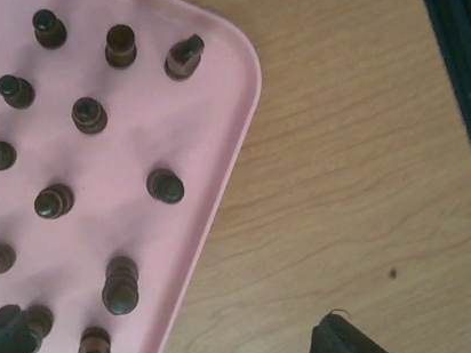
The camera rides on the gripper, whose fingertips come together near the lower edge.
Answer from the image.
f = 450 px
**how far do my fingers have to go to hit the dark pawn at pixel (50, 34), each way**
I'd say 6.1 cm to the left, 4.0 cm up and 15.2 cm forward.

